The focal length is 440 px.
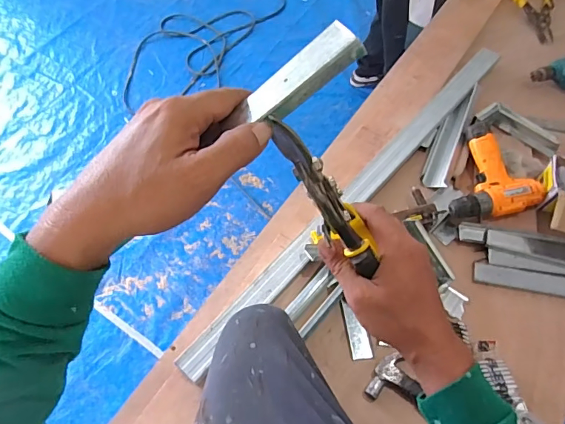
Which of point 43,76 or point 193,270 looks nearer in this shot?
point 193,270

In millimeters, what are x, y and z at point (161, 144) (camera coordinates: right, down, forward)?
(-71, -40, 261)

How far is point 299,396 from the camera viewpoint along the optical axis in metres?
0.54

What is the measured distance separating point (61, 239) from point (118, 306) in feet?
4.62

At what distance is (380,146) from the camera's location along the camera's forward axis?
964 millimetres

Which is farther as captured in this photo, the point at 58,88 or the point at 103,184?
the point at 58,88

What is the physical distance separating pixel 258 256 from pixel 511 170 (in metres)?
0.56

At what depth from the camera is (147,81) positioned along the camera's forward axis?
208.6 centimetres

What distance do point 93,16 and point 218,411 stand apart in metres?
2.34

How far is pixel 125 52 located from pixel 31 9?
63.8 cm

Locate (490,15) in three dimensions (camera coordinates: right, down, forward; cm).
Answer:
(56.5, -53.2, 120.0)

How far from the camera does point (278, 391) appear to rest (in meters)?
0.55

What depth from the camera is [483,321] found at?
798 millimetres

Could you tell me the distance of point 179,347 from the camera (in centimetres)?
77.3

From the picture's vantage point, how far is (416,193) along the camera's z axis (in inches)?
34.77

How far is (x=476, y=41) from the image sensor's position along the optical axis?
112.2cm

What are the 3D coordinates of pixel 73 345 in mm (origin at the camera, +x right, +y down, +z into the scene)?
(-132, 84, 279)

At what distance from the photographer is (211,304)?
81.3 cm

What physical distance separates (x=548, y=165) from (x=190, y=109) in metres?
0.85

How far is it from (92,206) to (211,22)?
7.505 ft

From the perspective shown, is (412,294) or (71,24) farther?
(71,24)

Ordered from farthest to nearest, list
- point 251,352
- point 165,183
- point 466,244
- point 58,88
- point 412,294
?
point 58,88 → point 466,244 → point 251,352 → point 412,294 → point 165,183

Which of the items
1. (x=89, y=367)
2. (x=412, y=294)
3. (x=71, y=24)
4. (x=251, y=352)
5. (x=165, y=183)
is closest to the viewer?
(x=165, y=183)
